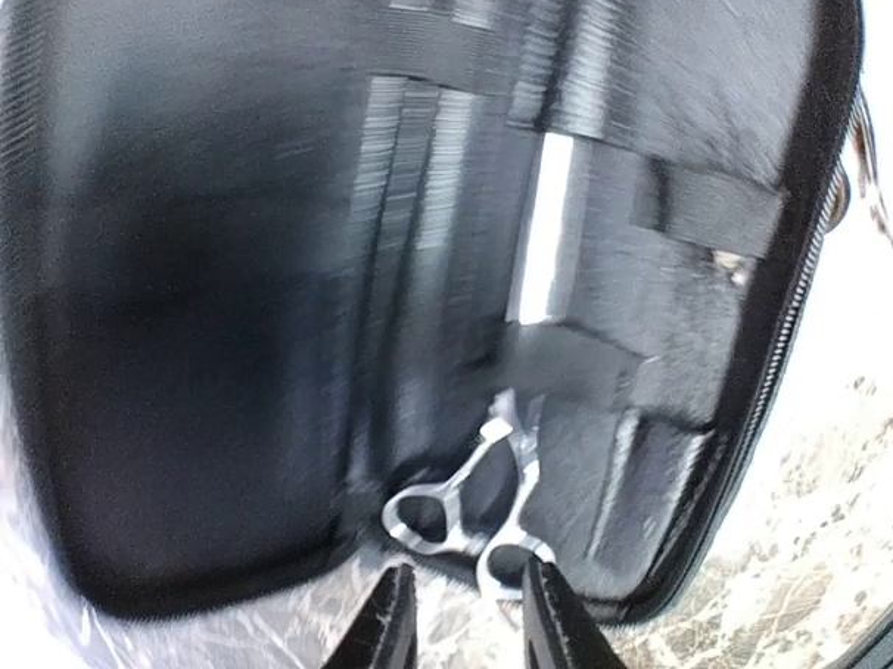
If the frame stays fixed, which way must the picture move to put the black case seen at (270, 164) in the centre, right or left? right
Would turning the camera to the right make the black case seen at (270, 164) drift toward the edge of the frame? yes
